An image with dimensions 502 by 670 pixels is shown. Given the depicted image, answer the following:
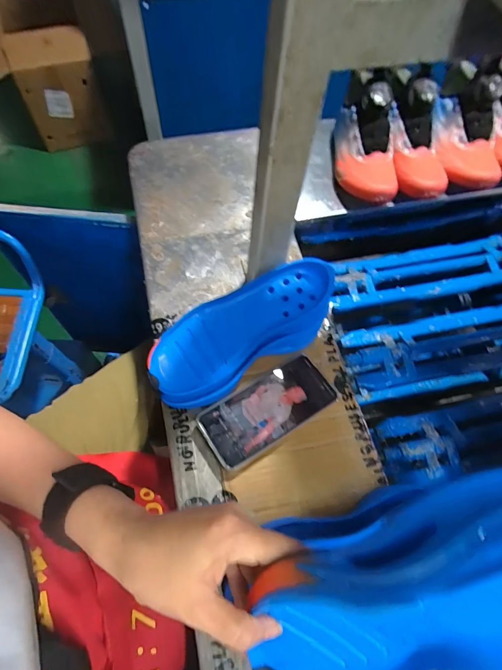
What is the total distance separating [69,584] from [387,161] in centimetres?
68.2

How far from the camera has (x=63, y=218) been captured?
0.663m

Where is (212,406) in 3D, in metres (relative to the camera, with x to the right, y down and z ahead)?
(-0.047, 0.090, 0.392)

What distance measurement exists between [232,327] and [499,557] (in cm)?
34.0

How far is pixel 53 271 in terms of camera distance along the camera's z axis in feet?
2.674

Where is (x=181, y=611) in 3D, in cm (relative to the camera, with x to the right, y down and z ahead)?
(-4.0, 15.9, 17.0)

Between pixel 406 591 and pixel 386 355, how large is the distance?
1.361 feet

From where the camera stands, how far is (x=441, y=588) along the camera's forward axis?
0.356ft

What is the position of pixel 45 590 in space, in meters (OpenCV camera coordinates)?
(-0.186, 0.231, 0.263)

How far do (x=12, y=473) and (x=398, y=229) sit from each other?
67.9cm

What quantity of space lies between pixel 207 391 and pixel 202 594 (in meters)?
0.225

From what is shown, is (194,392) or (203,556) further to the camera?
(194,392)

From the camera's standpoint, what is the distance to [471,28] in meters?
0.285

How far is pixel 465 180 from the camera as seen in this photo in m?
0.594

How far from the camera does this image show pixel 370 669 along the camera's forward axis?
0.176 metres

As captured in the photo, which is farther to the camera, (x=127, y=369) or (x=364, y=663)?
(x=127, y=369)

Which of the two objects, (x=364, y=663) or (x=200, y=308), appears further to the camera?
(x=200, y=308)

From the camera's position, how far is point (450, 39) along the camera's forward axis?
288 mm

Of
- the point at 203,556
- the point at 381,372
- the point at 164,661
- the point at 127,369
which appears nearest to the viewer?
the point at 203,556

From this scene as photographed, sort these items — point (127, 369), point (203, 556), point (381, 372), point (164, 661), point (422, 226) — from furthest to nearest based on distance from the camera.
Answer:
point (422, 226) > point (127, 369) > point (381, 372) > point (164, 661) > point (203, 556)

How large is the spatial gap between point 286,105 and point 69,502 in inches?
13.27

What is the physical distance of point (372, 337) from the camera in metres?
0.525

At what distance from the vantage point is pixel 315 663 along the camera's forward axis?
0.190m
